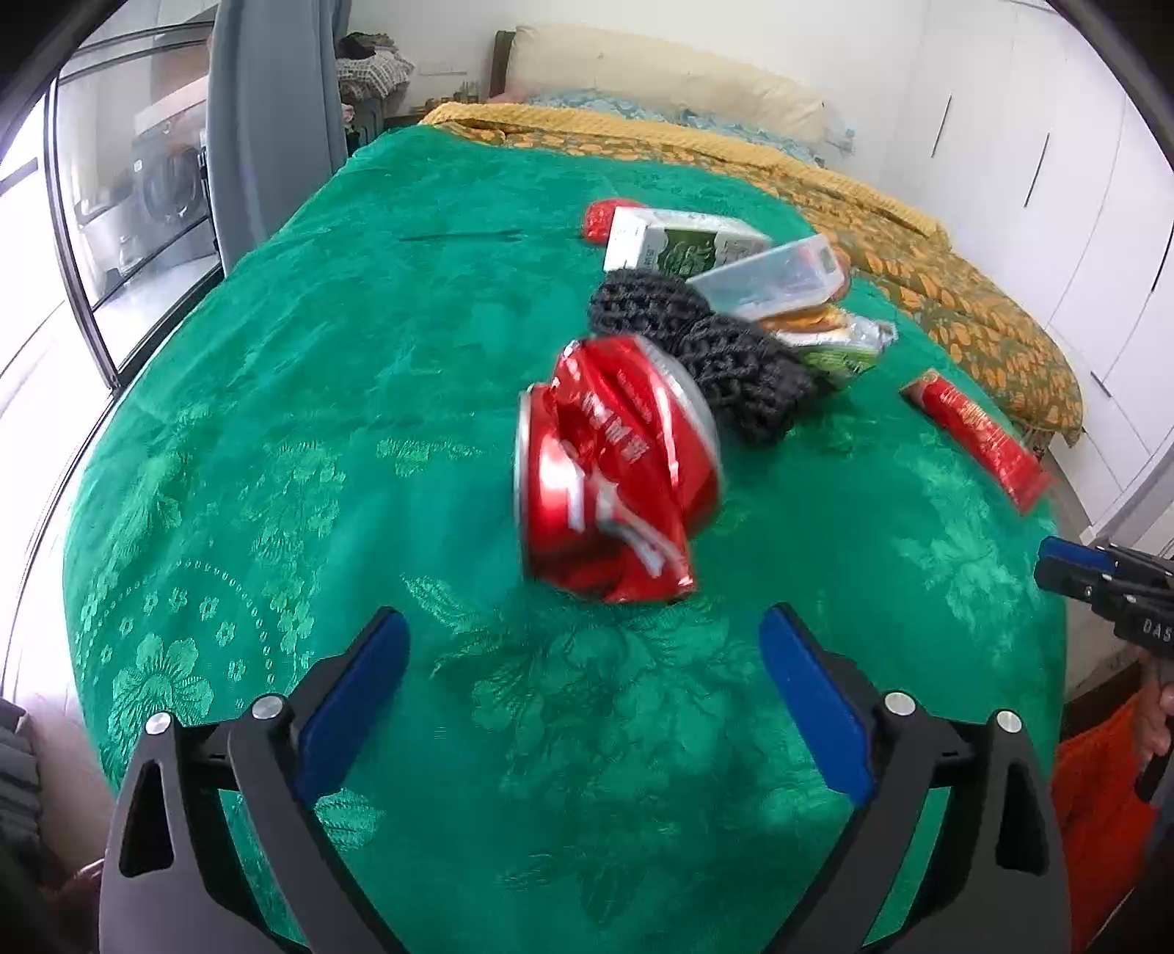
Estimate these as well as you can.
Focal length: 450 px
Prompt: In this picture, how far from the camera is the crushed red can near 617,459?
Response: 4.5 in

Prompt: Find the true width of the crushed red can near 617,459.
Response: 2.0 in

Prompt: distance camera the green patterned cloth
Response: 3.9 in

